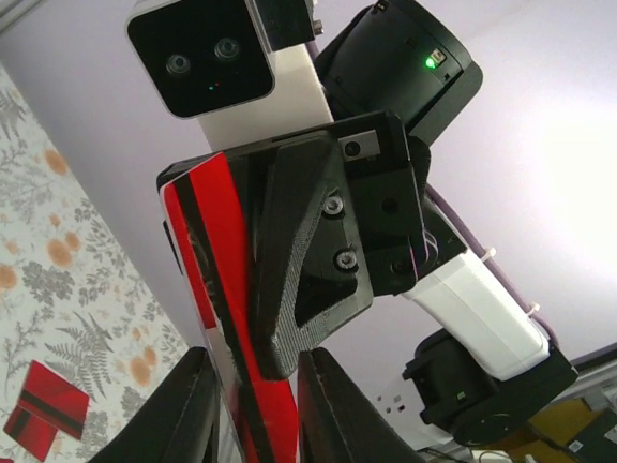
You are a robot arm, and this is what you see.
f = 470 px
The breadth of the red card at (x=51, y=399) is about 4.6 cm.
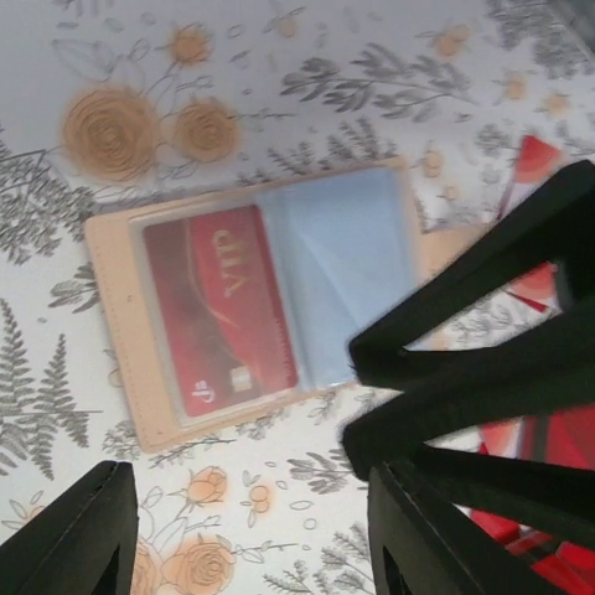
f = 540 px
The breadth of the red credit card at (x=208, y=248) is about 5.5 cm.
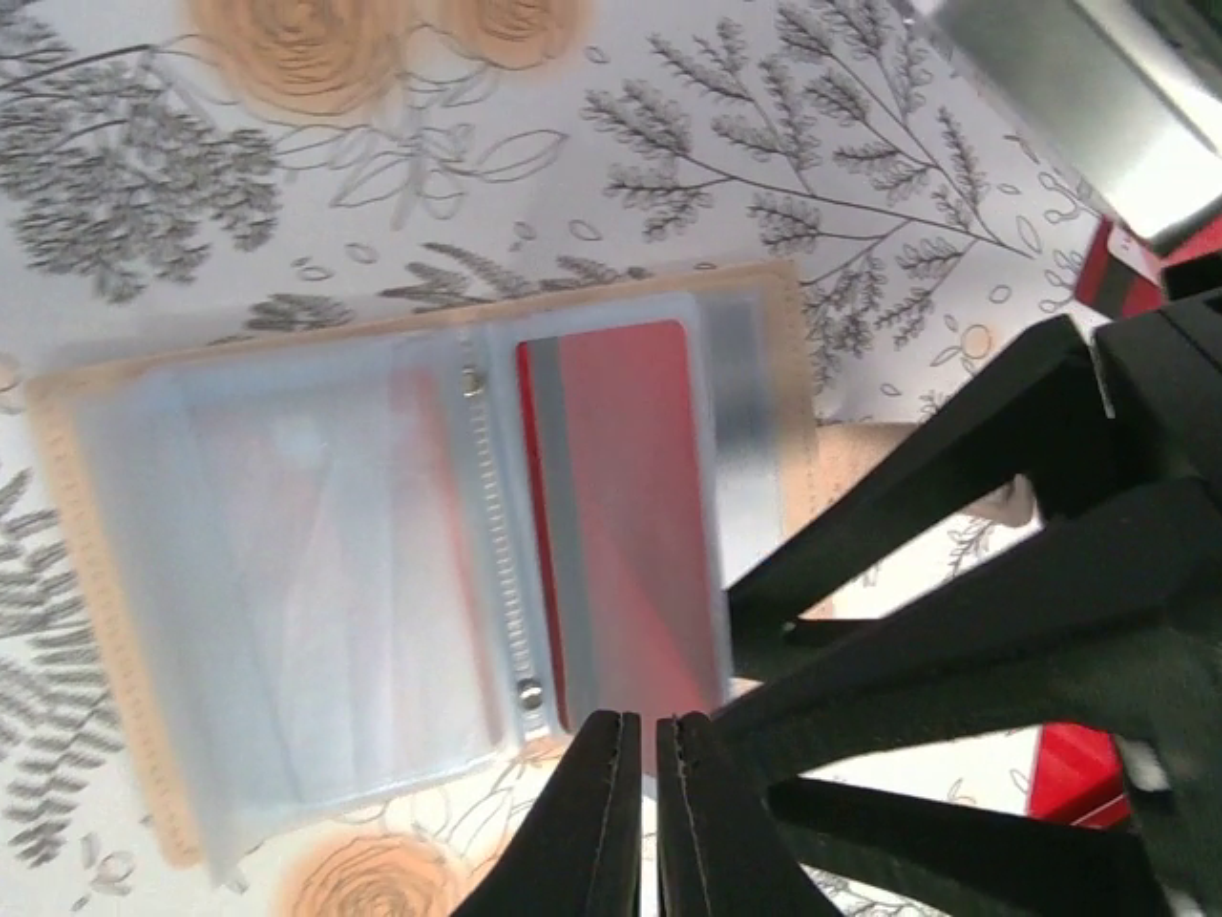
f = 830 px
The breadth of the card holder at (x=405, y=514) is about 10.3 cm.
